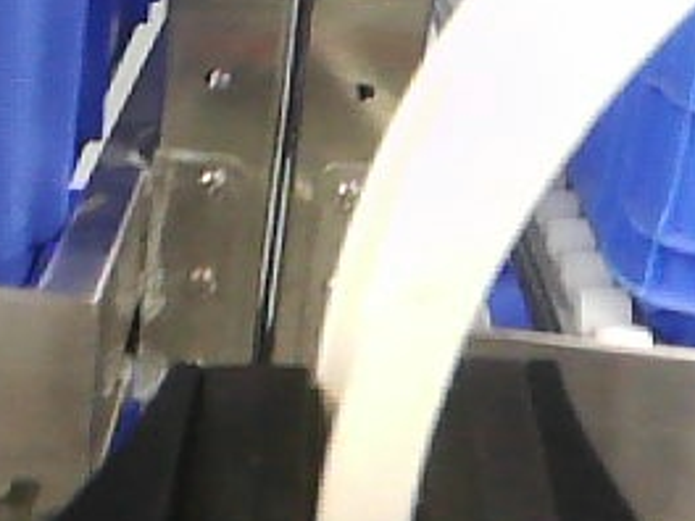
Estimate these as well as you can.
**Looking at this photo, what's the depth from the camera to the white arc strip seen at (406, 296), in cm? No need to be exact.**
around 10 centimeters

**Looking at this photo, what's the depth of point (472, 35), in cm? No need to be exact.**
around 10 centimeters

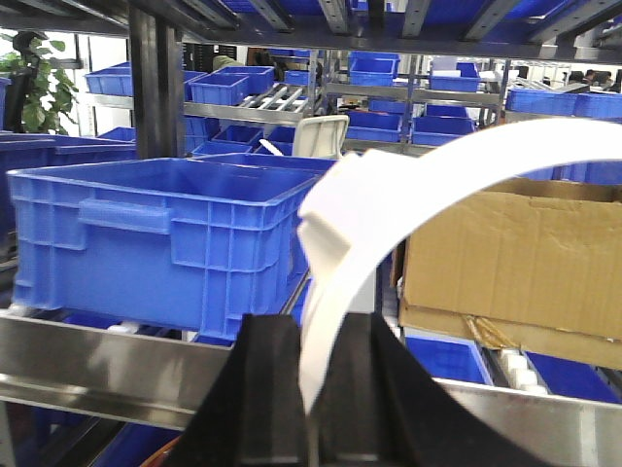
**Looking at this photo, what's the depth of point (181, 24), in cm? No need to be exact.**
around 96 centimeters

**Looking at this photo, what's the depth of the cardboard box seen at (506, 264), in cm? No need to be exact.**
around 56 centimeters

